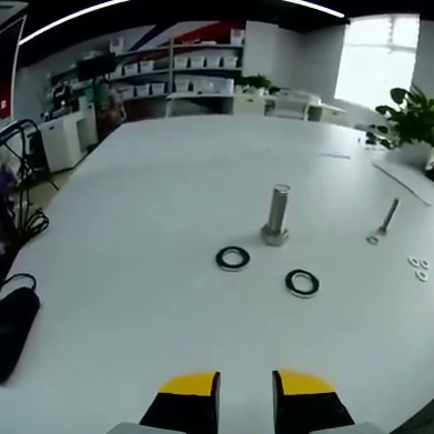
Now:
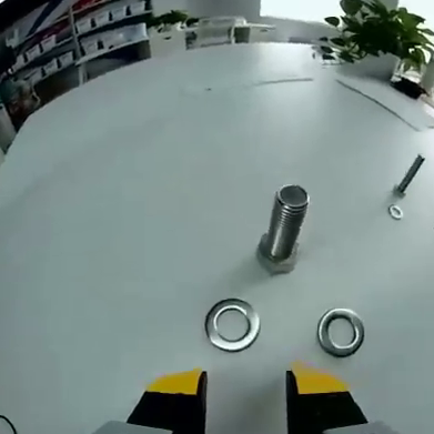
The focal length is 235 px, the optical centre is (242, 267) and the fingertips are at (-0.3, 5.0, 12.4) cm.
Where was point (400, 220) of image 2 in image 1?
[376, 245]
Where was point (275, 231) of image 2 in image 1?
[272, 213]
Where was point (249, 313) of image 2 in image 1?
[245, 256]
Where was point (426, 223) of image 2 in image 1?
[401, 254]
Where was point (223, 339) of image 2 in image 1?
[226, 265]
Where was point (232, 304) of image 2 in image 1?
[236, 250]
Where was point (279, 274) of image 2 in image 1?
[272, 246]
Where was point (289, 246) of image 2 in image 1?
[279, 222]
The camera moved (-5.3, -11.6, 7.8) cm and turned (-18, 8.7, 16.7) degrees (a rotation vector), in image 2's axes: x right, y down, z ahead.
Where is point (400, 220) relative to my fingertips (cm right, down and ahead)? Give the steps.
Same point in image 1: (376, 245)
Lens distortion: large, but it mostly cancels out here
Corrected for the turn = (376, 245) rotated by (18, -8.7, -16.7) degrees = (321, 136)
Parallax in y = 136 - 220 = -84 px
Pixels from centre = 136 - 267 = -131 px
Depth = (focal length * move down - pixels from centre * move ahead) / parallax = (235 * (-11.6) - (-131) * 7.8) / (-84) = (-2726 - (-1021.8)) / (-84) = -1704.2 / (-84) = 20.3 cm
Right of the camera ≈ 16.5 cm
Down from the camera ≈ -5.0 cm
Offset = (right, down, depth) - fingertips = (16.5, -5.0, 20.3) - (-0.3, 5.0, 12.4) = (16.8, -10.0, 7.9) cm
Between the fingers? no
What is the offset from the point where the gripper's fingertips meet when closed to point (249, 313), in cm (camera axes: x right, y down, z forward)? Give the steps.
Same point in image 1: (245, 256)
Lens distortion: small
Corrected for the turn = (245, 256) rotated by (18, -8.7, -16.7) degrees = (193, 184)
Parallax in y = 184 - 313 = -129 px
Pixels from centre = 184 - 267 = -83 px
Depth = (focal length * move down - pixels from centre * move ahead) / parallax = (235 * (-11.6) - (-83) * 7.8) / (-129) = (-2726 - (-647.4)) / (-129) = -2078.6 / (-129) = 16.1 cm
Right of the camera = (x - centre x) * depth / focal length = (249 - 242) * 16.1 / 235 = 0.5 cm
Down from the camera = (y - centre y) * depth / focal length = (313 - 267) * 16.1 / 235 = 3.2 cm
Offset = (right, down, depth) - fingertips = (0.5, 3.2, 16.1) - (-0.3, 5.0, 12.4) = (0.8, -1.8, 3.7) cm
Between the fingers? no
